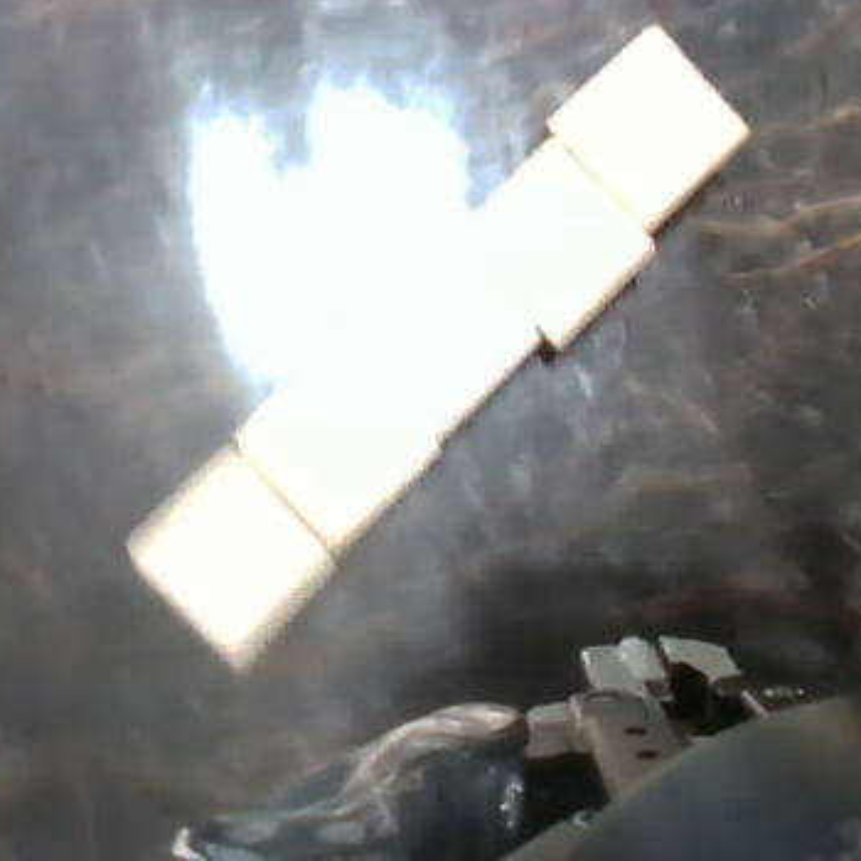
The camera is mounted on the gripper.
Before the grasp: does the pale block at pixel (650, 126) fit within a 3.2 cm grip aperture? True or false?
False.
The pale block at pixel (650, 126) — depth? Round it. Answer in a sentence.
The depth is 37 cm.
